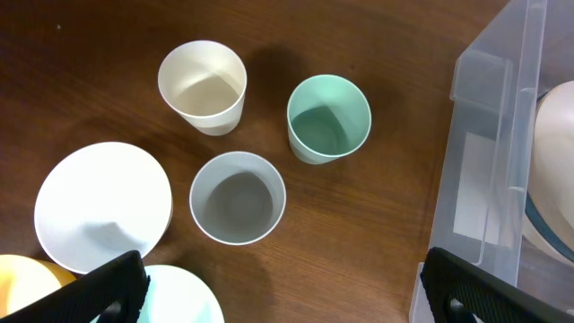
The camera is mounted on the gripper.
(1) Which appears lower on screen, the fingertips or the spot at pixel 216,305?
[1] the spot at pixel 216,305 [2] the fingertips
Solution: 1
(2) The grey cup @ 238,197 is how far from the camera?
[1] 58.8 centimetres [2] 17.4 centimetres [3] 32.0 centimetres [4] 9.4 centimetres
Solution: 3
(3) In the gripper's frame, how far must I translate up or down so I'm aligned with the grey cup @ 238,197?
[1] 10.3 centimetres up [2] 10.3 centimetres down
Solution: 2
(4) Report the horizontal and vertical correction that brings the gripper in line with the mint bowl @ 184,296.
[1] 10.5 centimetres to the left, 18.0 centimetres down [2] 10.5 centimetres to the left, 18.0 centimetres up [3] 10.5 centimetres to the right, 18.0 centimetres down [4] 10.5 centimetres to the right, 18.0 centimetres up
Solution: 1
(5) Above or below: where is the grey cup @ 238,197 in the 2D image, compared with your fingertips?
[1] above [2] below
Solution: 1
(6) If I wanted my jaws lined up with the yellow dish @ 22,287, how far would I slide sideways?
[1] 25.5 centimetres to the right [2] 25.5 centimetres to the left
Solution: 2
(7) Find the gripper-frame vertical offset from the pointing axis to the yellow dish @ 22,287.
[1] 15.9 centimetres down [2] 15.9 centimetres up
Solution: 1
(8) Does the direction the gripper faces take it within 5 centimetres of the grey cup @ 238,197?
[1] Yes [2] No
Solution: 2
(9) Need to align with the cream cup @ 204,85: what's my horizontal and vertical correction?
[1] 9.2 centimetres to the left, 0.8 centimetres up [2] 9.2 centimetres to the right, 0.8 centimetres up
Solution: 1
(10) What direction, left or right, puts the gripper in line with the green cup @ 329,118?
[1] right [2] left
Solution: 1
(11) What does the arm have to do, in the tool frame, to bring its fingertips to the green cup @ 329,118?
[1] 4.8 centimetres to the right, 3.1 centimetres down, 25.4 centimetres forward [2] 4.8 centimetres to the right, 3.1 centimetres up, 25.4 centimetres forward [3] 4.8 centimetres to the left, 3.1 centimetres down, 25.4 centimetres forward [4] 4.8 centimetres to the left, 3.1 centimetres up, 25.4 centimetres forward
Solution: 1
